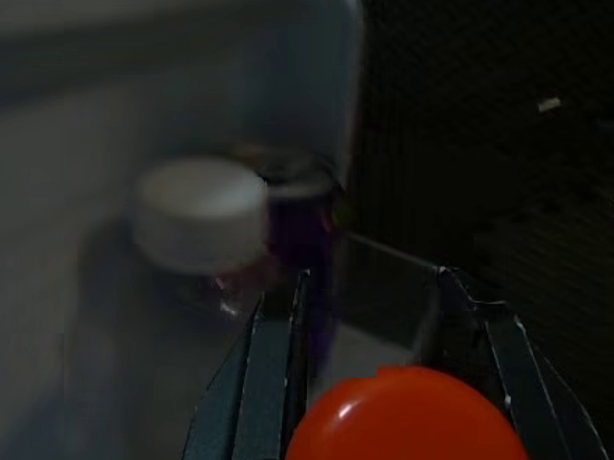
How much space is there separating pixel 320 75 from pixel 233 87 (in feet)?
0.146

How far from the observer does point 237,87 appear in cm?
28.6

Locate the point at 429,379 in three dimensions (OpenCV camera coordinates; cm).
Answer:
(1.6, 1.9, 7.0)

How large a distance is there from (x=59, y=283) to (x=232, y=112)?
0.402ft

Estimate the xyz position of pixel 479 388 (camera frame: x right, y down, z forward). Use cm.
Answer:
(2.5, 2.3, 8.1)

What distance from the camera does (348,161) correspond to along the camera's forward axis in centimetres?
29.6

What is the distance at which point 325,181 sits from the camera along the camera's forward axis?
0.824ft

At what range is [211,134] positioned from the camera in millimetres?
281

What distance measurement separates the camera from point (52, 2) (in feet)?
0.548

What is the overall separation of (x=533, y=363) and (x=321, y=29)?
0.732 ft

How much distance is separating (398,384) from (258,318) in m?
0.025

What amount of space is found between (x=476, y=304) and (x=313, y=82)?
210 millimetres

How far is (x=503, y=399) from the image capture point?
0.244ft

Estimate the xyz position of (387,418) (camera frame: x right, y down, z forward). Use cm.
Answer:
(1.0, 2.2, 6.6)

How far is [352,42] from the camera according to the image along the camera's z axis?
264 mm

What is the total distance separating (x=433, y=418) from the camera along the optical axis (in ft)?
0.217

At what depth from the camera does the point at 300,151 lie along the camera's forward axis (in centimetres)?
28.4

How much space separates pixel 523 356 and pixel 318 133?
0.722 feet
